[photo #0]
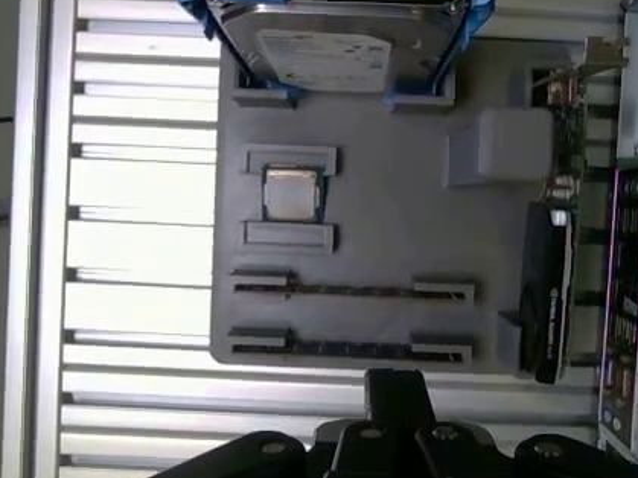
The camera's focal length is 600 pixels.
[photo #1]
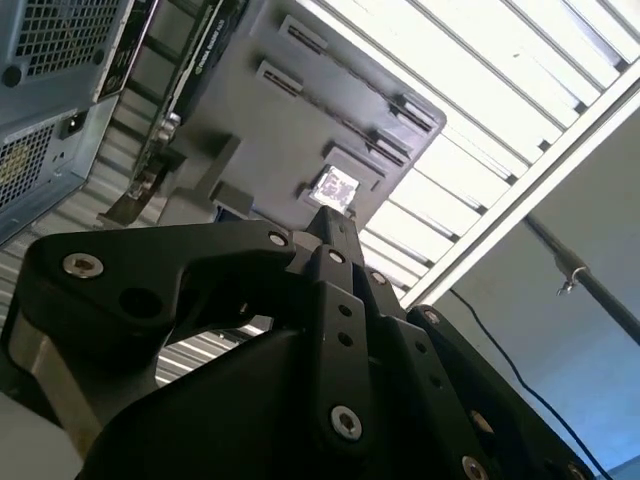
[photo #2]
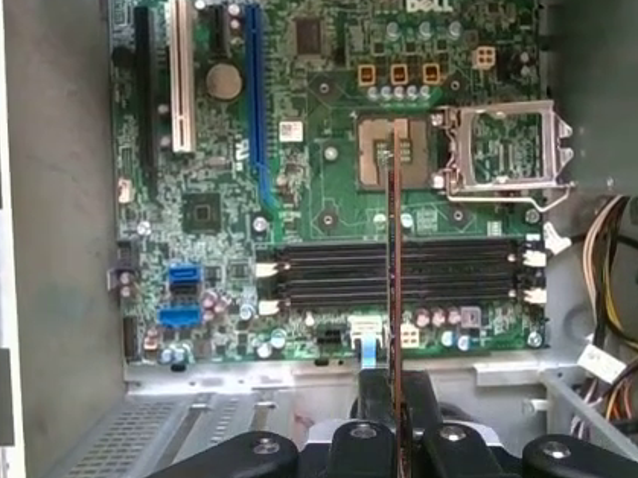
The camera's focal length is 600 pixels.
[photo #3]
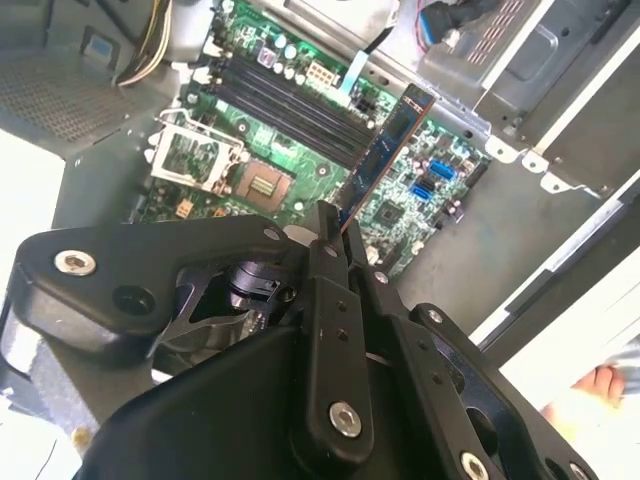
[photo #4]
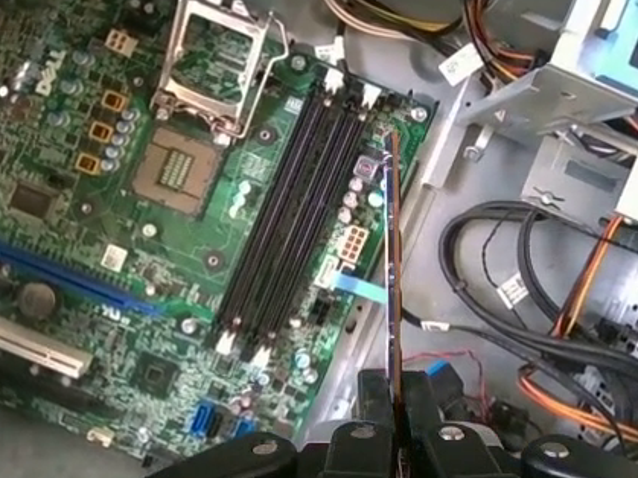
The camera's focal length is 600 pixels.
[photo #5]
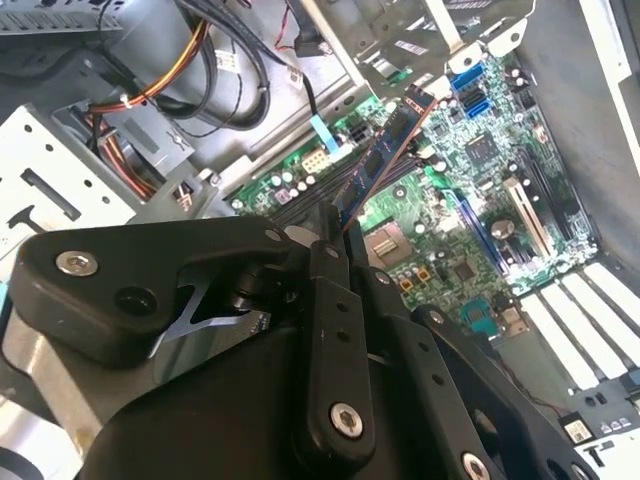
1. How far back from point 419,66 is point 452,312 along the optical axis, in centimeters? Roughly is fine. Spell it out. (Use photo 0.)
Eight centimetres
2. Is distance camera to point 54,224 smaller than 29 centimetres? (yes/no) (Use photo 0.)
No
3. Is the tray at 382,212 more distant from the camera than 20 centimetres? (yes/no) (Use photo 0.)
Yes
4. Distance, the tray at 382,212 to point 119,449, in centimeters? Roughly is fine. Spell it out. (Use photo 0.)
Twenty-three centimetres
